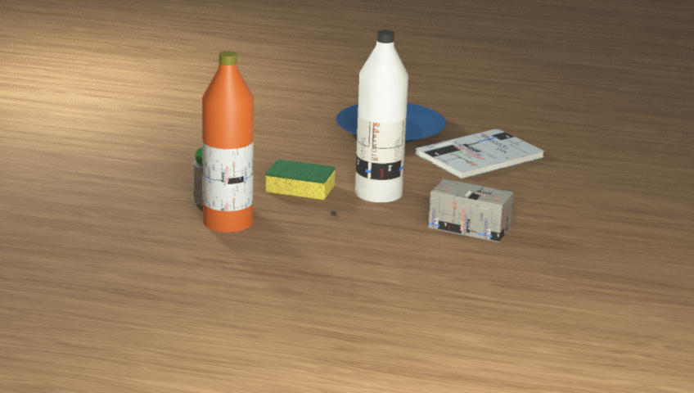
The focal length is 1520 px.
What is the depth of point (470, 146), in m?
3.03
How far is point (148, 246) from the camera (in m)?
2.59
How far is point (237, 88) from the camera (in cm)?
256.9
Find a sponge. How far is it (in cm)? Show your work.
Location: (299, 179)
Edge pixels: (265, 174), (334, 183)
Span in the image = sqrt((334 - 265)**2 + (183 - 174)**2) = 70 px
Real span ~ 12.7 cm
Depth = focal length * real span / span in the image = 1520 * 12.7 / 70 = 275.8 cm
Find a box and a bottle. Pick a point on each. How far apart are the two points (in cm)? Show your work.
Box: at (470, 210), depth ~ 264.7 cm
Bottle: at (227, 149), depth ~ 259.2 cm
Gap across the image ~ 43.1 cm
Depth gap = 264.7 - 259.2 = 5.5 cm
Total distance = sqrt(gap across the image**2 + depth gap**2) = sqrt(43.1**2 + 5.5**2) = 43.4 cm
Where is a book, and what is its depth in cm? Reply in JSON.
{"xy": [479, 153], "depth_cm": 299.2}
